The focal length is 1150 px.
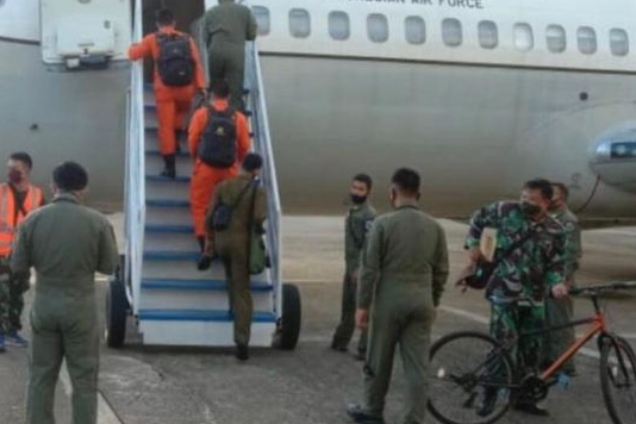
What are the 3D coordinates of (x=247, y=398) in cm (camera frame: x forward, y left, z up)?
(768, 47, -124)

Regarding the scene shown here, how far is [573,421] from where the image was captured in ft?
24.4

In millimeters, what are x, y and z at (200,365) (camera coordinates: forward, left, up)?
(8735, 883, -1154)

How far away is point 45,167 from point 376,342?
5567 millimetres

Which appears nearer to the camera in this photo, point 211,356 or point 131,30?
point 211,356

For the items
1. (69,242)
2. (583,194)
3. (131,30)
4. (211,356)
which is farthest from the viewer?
(583,194)

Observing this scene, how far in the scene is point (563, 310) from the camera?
327 inches

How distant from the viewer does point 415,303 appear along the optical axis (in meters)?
6.83

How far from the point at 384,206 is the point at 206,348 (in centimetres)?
449

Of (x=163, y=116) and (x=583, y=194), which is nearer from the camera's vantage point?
(x=163, y=116)

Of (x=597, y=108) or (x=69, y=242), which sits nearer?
(x=69, y=242)

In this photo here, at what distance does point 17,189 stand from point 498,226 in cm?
406

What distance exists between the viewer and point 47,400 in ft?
20.3

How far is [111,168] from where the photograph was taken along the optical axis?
38.2ft

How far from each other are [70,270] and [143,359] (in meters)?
2.78

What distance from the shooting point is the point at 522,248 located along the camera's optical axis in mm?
7435

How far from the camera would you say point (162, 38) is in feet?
34.3

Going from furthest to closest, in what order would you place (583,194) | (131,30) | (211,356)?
(583,194) → (131,30) → (211,356)

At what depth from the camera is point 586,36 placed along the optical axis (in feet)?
43.7

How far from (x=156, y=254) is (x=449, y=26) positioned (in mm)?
4661

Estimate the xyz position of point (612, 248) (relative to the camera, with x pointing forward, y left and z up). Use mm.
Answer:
(22874, -5920, -732)

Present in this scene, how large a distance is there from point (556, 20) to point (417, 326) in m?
7.31

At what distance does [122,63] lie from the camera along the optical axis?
37.1ft
